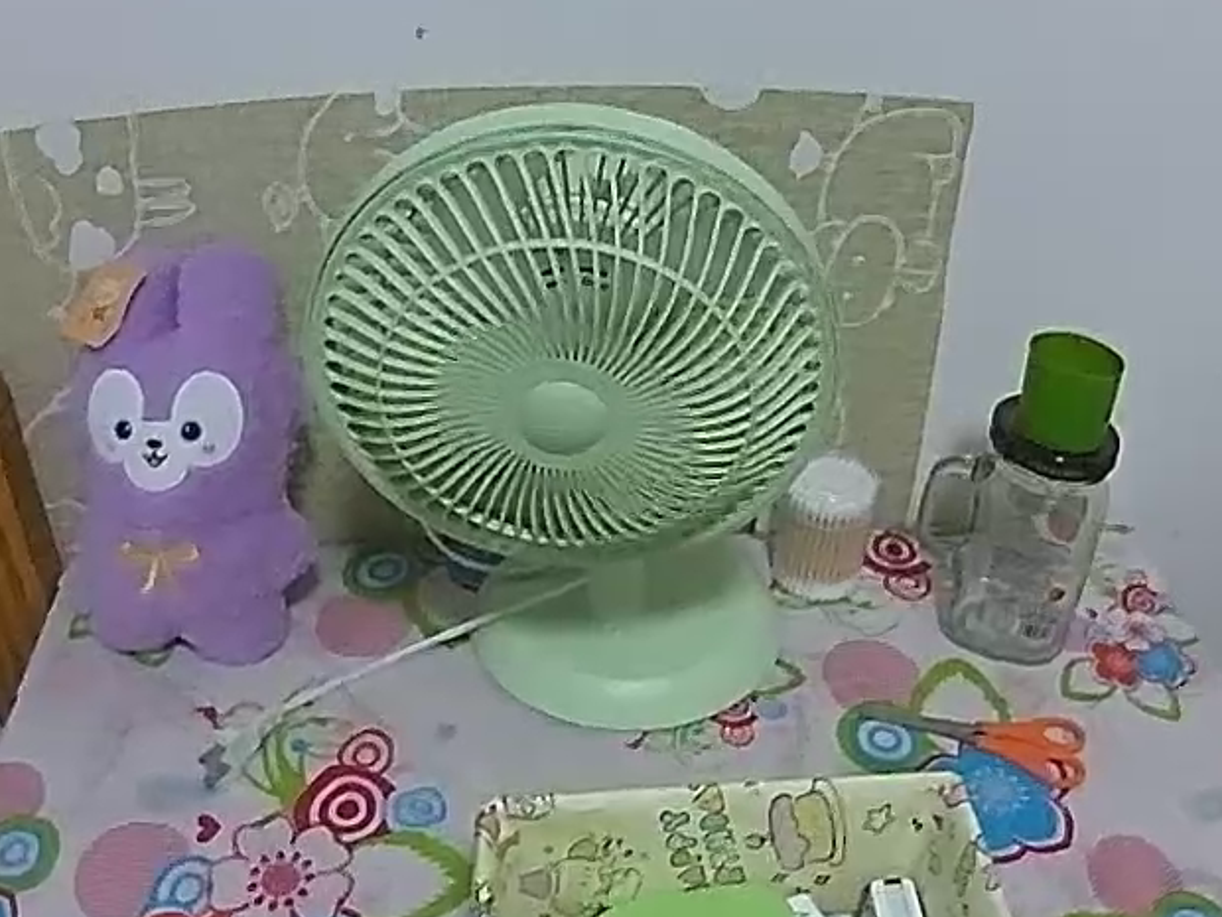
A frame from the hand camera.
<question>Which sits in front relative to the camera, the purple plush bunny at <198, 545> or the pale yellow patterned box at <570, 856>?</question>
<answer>The pale yellow patterned box</answer>
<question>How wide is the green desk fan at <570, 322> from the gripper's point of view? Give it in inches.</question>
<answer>8.5 in</answer>
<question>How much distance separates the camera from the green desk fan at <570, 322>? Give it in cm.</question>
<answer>43.9 cm</answer>
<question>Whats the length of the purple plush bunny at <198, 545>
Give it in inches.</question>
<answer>8.8 in</answer>
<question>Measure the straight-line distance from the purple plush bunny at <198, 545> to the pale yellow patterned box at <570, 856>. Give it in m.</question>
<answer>0.282 m</answer>
